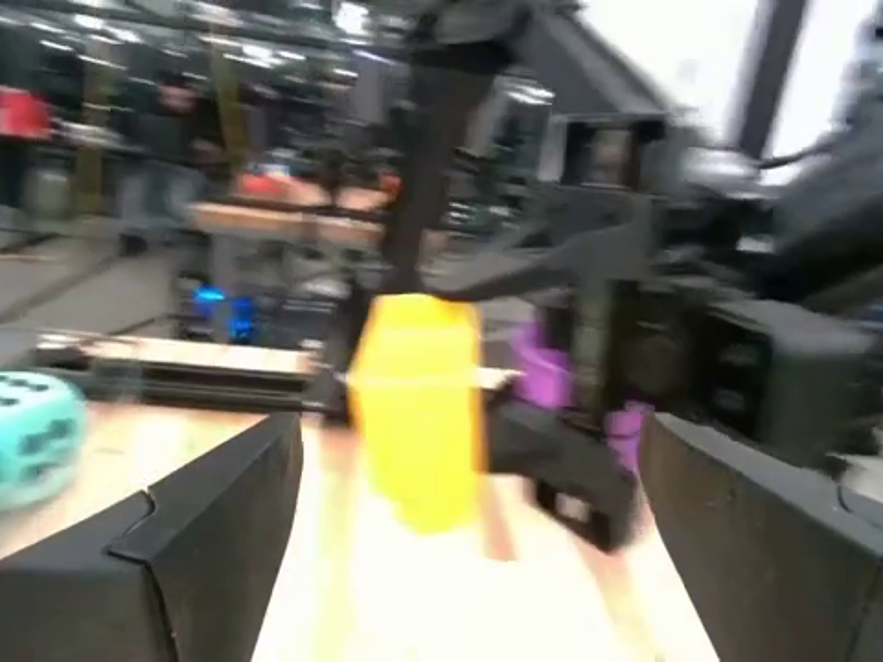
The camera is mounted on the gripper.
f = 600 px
### I need the approach-axis distance from the fingertips to the brick at column 420, row 414. I need it in centimeters. Digits only.
4

### how far left-right is the brick at column 420, row 414 relative to the hand
I need it in centimeters. Digits only. Use signs: + is right.
-1

